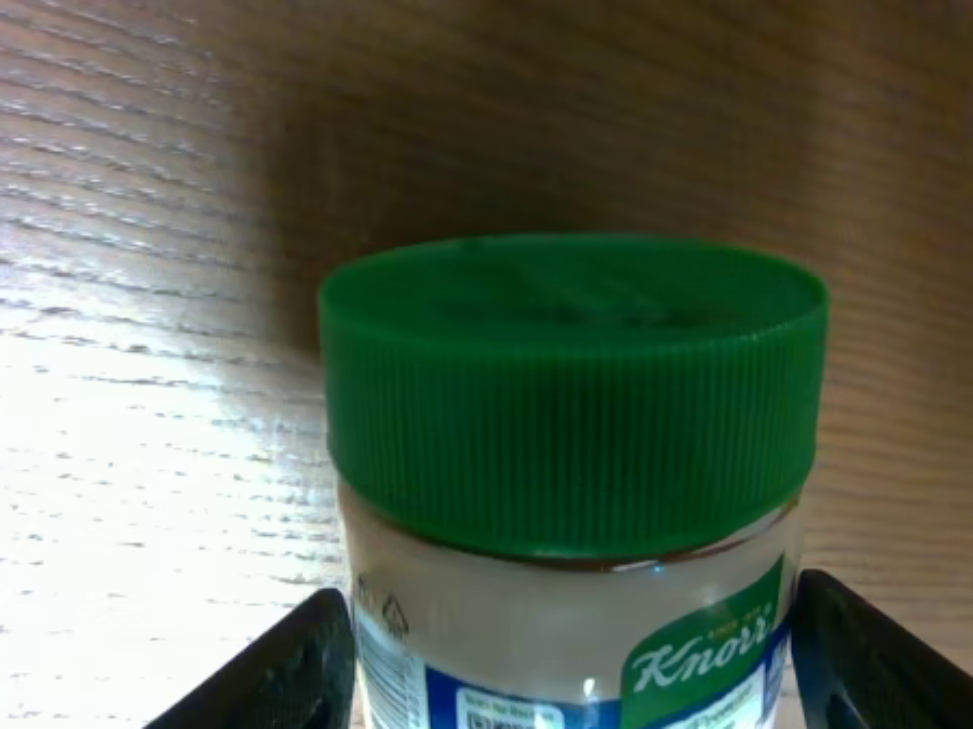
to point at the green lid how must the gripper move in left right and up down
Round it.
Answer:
Right by 0 centimetres, up by 5 centimetres.
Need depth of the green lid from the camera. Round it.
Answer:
Around 6 centimetres.
